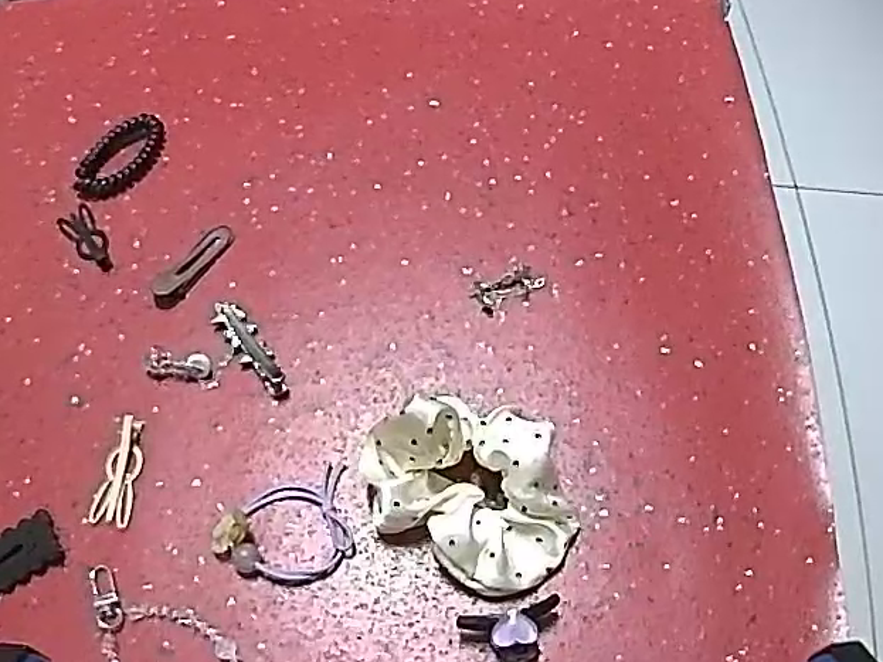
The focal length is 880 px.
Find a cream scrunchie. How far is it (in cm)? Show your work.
Pixel: (506, 547)
Opposite edges: (367, 435), (572, 538)
Span in the image = sqrt((572 - 367)^2 + (538 - 435)^2) = 229 px
Actual span ≈ 9.8 cm
Distance from the camera = focal length * actual span / span in the image = 880 * 9.8 / 229 = 37.7 cm
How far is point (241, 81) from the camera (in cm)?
51.5
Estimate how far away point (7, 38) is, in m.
0.559
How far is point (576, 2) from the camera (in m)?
0.534
